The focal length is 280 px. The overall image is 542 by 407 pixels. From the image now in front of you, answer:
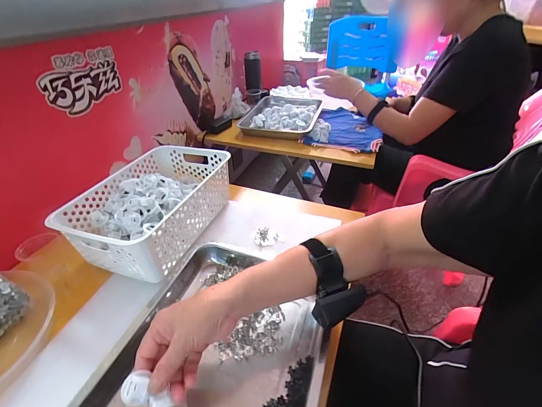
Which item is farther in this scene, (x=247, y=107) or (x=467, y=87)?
(x=247, y=107)

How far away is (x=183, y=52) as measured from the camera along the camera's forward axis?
31.66 inches

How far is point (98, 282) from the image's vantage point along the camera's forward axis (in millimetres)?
561

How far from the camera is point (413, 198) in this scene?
0.928m

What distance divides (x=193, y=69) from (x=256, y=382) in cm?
86.1

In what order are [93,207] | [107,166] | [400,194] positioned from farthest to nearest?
[400,194] → [107,166] → [93,207]

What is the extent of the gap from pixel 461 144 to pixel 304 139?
1.523 ft

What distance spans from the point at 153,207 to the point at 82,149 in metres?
0.252

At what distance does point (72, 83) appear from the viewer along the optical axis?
22.52 inches

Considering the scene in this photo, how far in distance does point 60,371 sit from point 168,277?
0.627 ft

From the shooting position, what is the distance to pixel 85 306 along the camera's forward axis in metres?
0.467

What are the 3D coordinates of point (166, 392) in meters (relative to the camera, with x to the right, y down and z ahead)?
(-0.114, 0.207, 0.305)

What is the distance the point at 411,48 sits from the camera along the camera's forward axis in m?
1.328

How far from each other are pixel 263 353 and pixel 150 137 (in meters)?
0.652

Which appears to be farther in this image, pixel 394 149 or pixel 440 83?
pixel 394 149

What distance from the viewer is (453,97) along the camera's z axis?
73.7cm

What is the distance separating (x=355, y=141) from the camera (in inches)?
36.43

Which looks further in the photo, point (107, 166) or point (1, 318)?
point (107, 166)

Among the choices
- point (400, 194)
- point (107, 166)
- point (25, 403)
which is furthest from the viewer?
point (400, 194)

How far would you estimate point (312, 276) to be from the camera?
14.56 inches

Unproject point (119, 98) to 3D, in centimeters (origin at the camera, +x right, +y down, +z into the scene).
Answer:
(-36.6, -25.4, 67.4)

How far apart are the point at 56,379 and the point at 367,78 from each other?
2639 millimetres

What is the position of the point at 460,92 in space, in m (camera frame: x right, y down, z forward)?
(0.494, -0.289, 0.730)
